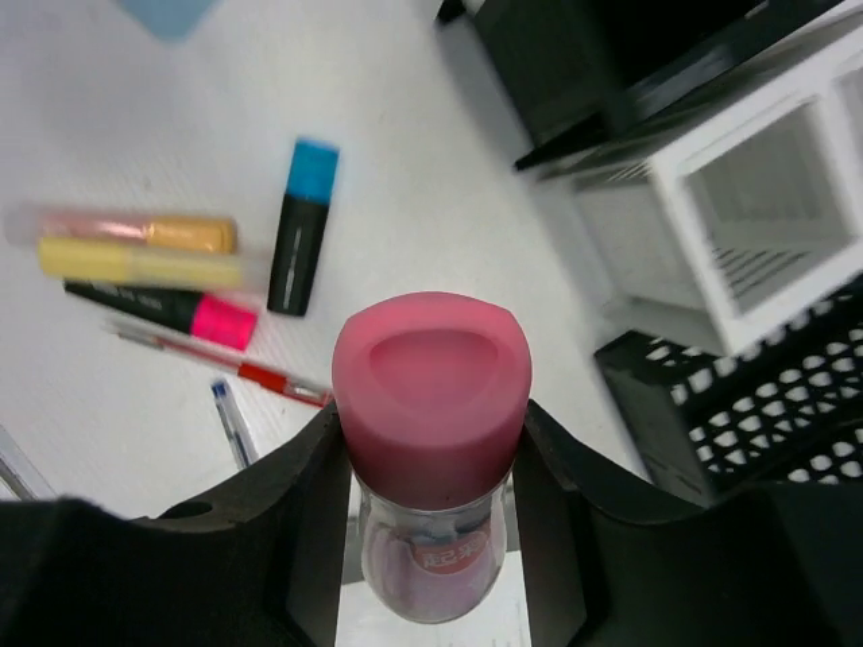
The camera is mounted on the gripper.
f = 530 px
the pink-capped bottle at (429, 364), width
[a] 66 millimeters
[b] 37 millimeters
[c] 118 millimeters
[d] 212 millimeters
[b]
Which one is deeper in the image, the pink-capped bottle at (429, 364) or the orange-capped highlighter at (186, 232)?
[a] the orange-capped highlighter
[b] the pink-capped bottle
[a]
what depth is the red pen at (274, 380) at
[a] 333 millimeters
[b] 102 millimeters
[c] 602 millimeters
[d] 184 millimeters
[a]
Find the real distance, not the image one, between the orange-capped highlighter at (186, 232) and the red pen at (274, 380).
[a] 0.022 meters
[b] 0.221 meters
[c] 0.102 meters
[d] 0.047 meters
[c]
